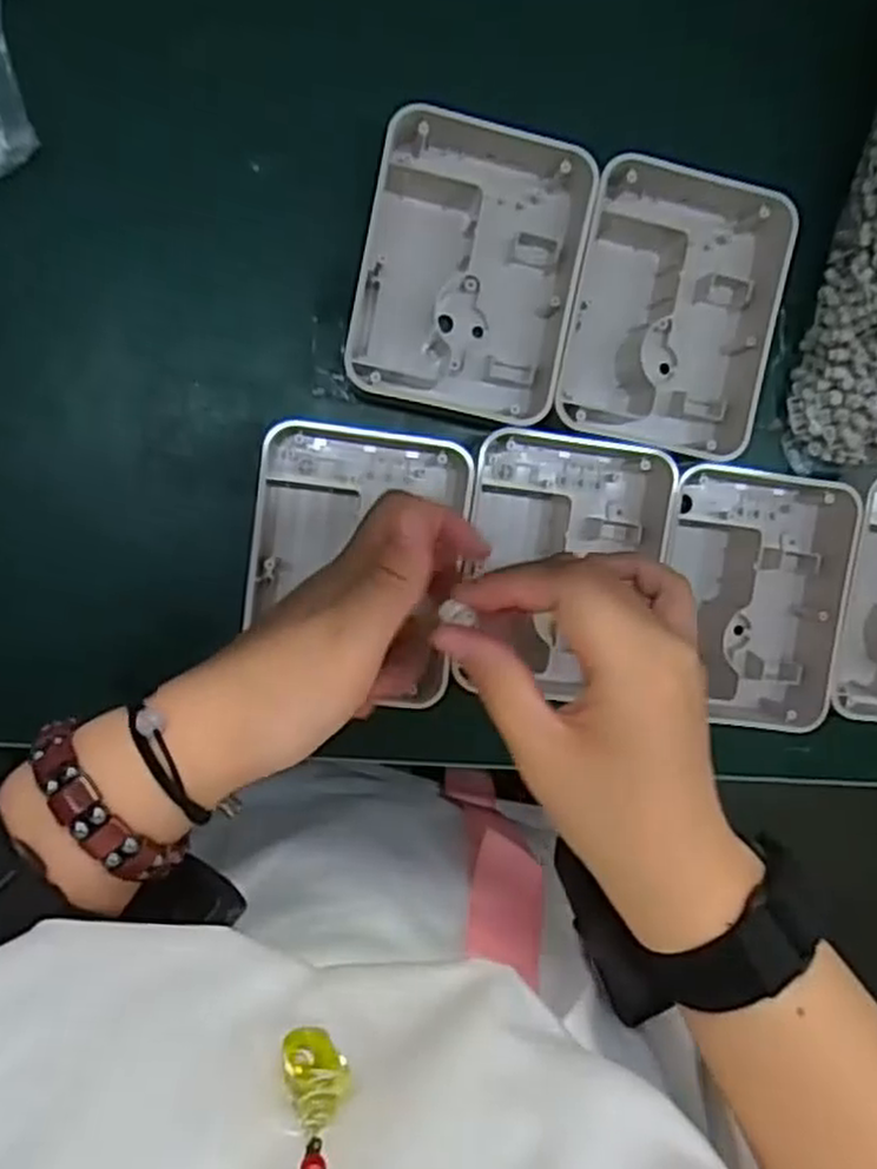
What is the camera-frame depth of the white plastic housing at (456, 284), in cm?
41.2
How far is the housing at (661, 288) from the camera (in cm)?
42.4
